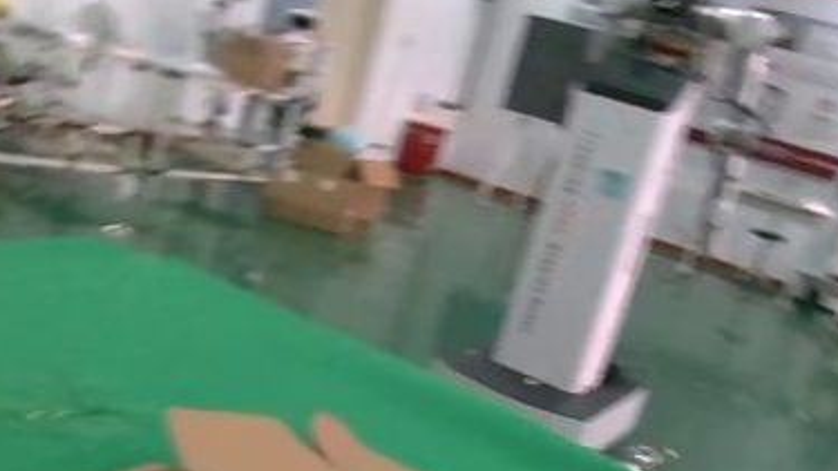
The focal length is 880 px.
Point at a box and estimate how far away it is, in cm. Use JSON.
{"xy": [334, 193], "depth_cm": 514.9}
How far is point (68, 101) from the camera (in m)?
4.685
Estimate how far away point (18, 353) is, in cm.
65.6
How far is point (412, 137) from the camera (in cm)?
690.4
